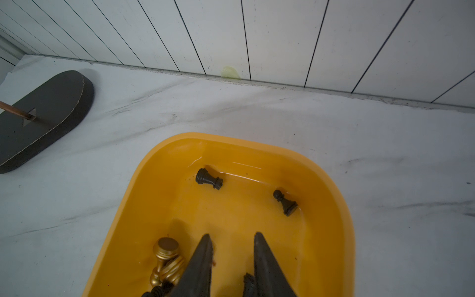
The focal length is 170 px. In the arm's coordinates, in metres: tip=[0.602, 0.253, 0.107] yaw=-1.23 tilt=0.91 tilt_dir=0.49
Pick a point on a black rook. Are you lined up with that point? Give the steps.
Black rook: at (208, 178)
Going straight down, the gripper lands at: (246, 238)
Error right in the image ≈ -0.038 m
Error up in the image ≈ 0.054 m
Image right, in the arm's axes = (cos(yaw), sin(yaw)) = (cos(-1.23), sin(-1.23)) = (0.334, -0.942)
Image up, in the arm's axes = (-sin(yaw), cos(yaw)) = (0.942, 0.334)
Move = error right * image right + error up * image up = -0.038 * (0.334, -0.942) + 0.054 * (0.942, 0.334) = (0.038, 0.054) m
New position = tip + move = (0.602, 0.253) + (0.038, 0.054) = (0.640, 0.307) m
Length of the move = sqrt(0.038^2 + 0.054^2) = 0.066 m
Lined up (within 0.02 m)? 0.066 >= 0.02, so no
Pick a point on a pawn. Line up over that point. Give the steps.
Pawn: at (285, 202)
Going straight down, the gripper lands at: (246, 238)
Error right in the image ≈ 0.040 m
Error up in the image ≈ 0.030 m
Image right, in the arm's axes = (cos(yaw), sin(yaw)) = (cos(-1.23), sin(-1.23)) = (0.334, -0.942)
Image up, in the arm's axes = (-sin(yaw), cos(yaw)) = (0.942, 0.334)
Move = error right * image right + error up * image up = 0.040 * (0.334, -0.942) + 0.030 * (0.942, 0.334) = (0.042, -0.028) m
New position = tip + move = (0.602, 0.253) + (0.042, -0.028) = (0.644, 0.225) m
Length of the move = sqrt(0.042^2 + (-0.028)^2) = 0.050 m
Lined up already (within 0.02 m)? 0.050 >= 0.02, so no
